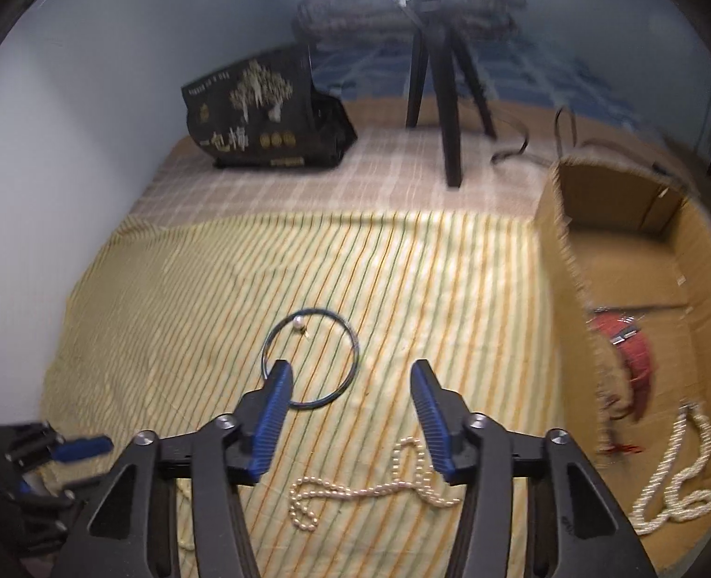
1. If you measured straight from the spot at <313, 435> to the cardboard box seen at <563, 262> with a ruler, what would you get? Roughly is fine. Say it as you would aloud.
Seven inches.
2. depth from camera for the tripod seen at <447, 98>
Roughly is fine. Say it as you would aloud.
Eight inches.
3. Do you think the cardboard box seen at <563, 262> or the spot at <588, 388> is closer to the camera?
The spot at <588, 388>.
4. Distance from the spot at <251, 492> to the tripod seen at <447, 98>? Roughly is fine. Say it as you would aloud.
Fourteen inches.
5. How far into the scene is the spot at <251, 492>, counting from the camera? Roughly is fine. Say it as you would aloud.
Six inches.
